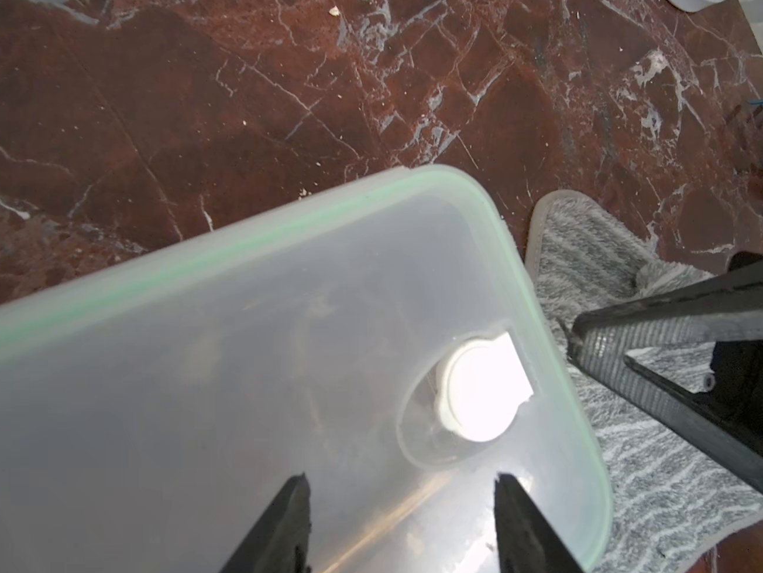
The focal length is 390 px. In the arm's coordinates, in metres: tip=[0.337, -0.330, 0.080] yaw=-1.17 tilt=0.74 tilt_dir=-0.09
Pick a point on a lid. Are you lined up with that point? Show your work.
Lid: at (74, 440)
Spot straight below the gripper: (323, 428)
Offset right in the image ≈ -0.090 m
Offset up in the image ≈ 0.003 m
Image right, in the arm's axes = (cos(yaw), sin(yaw)) = (cos(-1.17), sin(-1.17)) = (0.390, -0.921)
Image up, in the arm's axes = (-sin(yaw), cos(yaw)) = (0.921, 0.390)
Move = offset right · image right + offset up · image up = -0.090 · (0.390, -0.921) + 0.003 · (0.921, 0.390) = (-0.032, 0.084) m
Target = tip + move = (0.337, -0.330) + (-0.032, 0.084) = (0.305, -0.246) m
Length of the move = √((-0.032)² + 0.084²) = 0.090 m
Lined up (within 0.02 m)? 0.090 ≥ 0.02, so no
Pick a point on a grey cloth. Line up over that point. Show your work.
Grey cloth: at (682, 504)
Spot straight below the gripper: (323, 428)
Offset right in the image ≈ 0.223 m
Offset up in the image ≈ -0.059 m
Image right, in the arm's axes = (cos(yaw), sin(yaw)) = (cos(-1.17), sin(-1.17)) = (0.390, -0.921)
Image up, in the arm's axes = (-sin(yaw), cos(yaw)) = (0.921, 0.390)
Move = offset right · image right + offset up · image up = 0.223 · (0.390, -0.921) + (-0.059) · (0.921, 0.390) = (0.033, -0.228) m
Target = tip + move = (0.337, -0.330) + (0.033, -0.228) = (0.370, -0.558) m
Length of the move = √(0.033² + (-0.228)²) = 0.230 m
Lined up before moving (within 0.02 m)? 0.230 ≥ 0.02, so no
